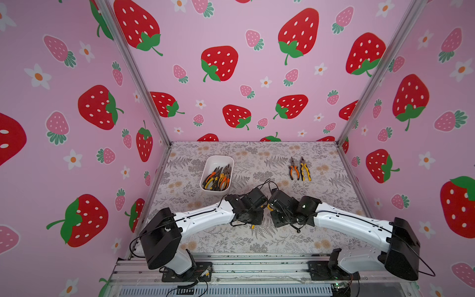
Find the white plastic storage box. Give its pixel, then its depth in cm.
(212, 162), 107.9 cm
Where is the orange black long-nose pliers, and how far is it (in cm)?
(293, 166), 109.4 cm
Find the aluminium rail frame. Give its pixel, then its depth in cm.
(272, 275), 74.6 cm
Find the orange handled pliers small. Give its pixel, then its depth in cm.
(226, 177), 101.8 cm
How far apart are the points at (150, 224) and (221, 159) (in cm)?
63.7
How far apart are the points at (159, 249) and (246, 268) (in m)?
0.476
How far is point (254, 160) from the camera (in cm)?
113.7
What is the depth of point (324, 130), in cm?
120.2
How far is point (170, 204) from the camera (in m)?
0.946
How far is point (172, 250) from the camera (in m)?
0.433
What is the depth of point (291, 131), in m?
1.212
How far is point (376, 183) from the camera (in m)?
0.921
